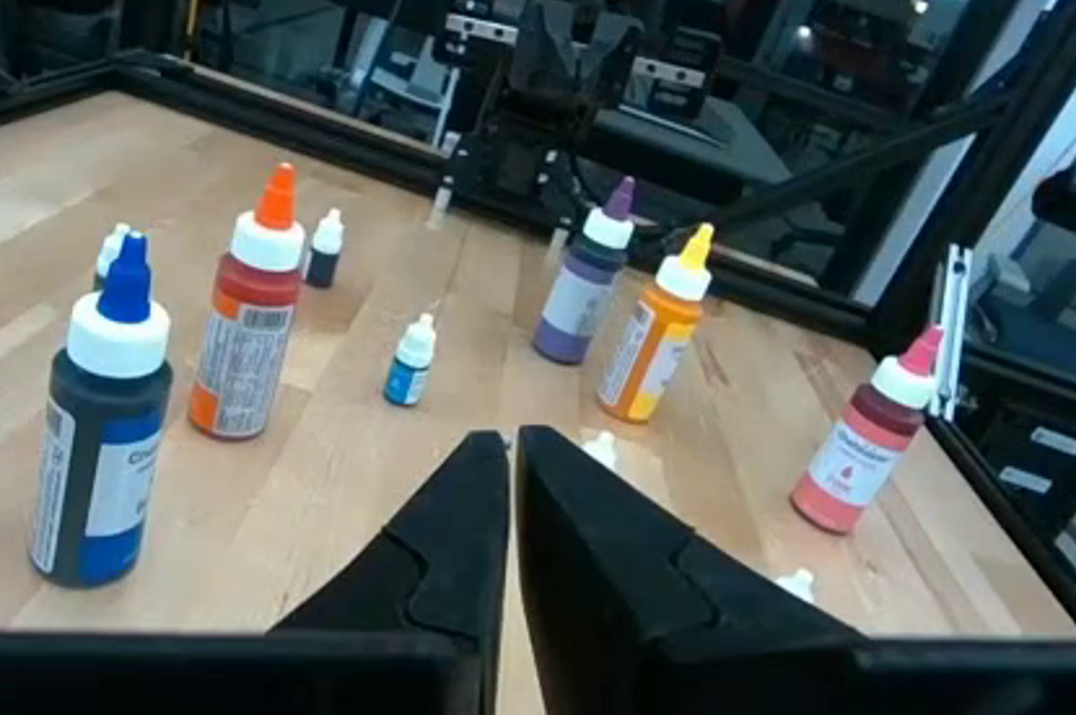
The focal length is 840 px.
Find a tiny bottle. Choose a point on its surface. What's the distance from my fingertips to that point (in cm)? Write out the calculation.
Where the fingertips would meet: pixel (515, 467), depth ≈ 11.0 cm
Tiny bottle: pixel (416, 351), depth ≈ 41.7 cm
Ahead = object depth - fingertip depth = 41.7 - 11.0 = 30.7 cm
Right of the fingertips ≈ -2.1 cm
Down from the fingertips ≈ -0.4 cm
Straight-line distance = √(ahead² + right² + down²) = √(30.7² + (-2.1)² + (-0.4)²) = 30.8 cm
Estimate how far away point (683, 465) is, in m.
0.459
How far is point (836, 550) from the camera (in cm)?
43.2
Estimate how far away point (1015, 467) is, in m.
0.779
